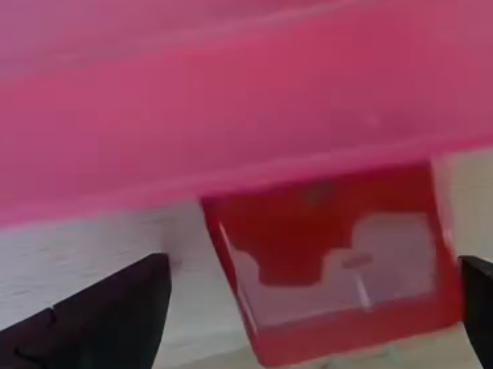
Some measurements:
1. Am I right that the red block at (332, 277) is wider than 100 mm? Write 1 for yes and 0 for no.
0
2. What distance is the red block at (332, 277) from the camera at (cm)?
8.6
